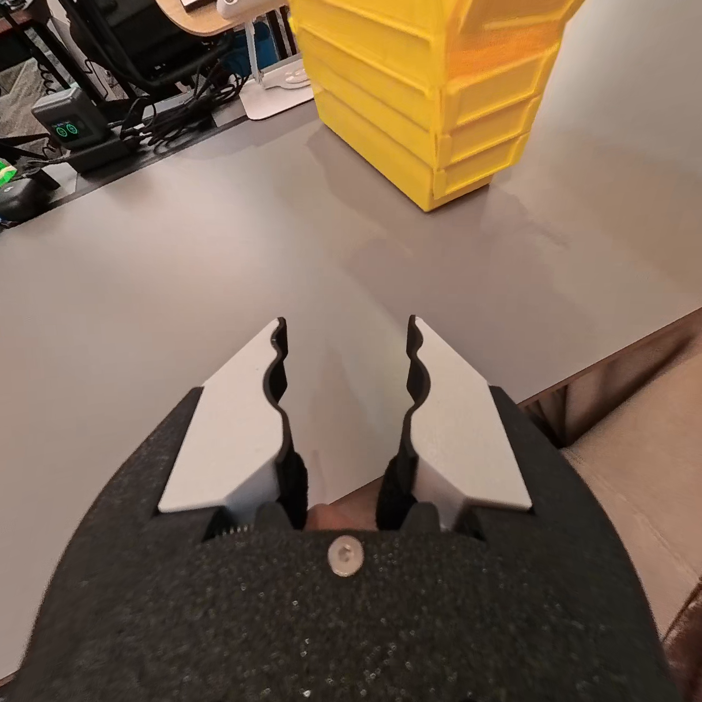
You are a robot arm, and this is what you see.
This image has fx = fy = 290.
**Question:** For this image, determine the depth of the point at (240,193). No need to be exact. Answer in a sentence.
**Answer:** The depth of the point at (240,193) is 39 centimetres.

**Question:** For this image, determine the depth of the point at (226,48). No need to be exact. Answer in a sentence.
**Answer:** The camera's distance to the point at (226,48) comes out to 138 centimetres.

**Question:** Can you tell how far the point at (597,215) is from the camera? No need to be exact. Answer in a sentence.
**Answer:** In this image, the depth of the point at (597,215) is roughly 26 centimetres.

**Question:** What's nearer the camera in this picture, the point at (456,106) or the point at (416,694)? Answer in a sentence.
**Answer:** Of the point at (456,106) and the point at (416,694), the one in front from the camera's view is the point at (416,694).

**Question:** How far is the point at (48,468) located from the point at (226,48)? No need to be exact. Answer in a sentence.
**Answer:** The straight-line distance between the point at (48,468) and the point at (226,48) is 192 centimetres.

**Question:** How far away from the viewer does the point at (683,249) sit? No need to be exact. Answer in a sentence.
**Answer:** Along the camera's viewing axis, the point at (683,249) is 23 centimetres out.

**Question:** What is the depth value of the point at (48,468)? No need to be exact. Answer in a sentence.
**Answer:** Measured from the camera, the point at (48,468) is 25 centimetres away.

